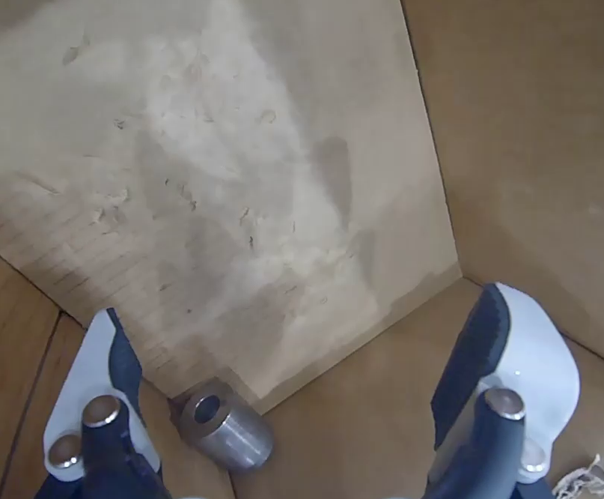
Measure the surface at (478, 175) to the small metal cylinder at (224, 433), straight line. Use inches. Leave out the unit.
8.5
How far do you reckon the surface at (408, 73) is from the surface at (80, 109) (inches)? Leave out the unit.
6.4
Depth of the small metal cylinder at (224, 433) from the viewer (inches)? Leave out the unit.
8.3
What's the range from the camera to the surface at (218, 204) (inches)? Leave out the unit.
7.6
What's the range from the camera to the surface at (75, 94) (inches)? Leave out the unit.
6.0
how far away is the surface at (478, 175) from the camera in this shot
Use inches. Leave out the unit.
8.4
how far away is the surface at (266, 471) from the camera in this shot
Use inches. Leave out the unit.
8.8
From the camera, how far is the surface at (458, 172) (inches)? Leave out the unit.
8.9
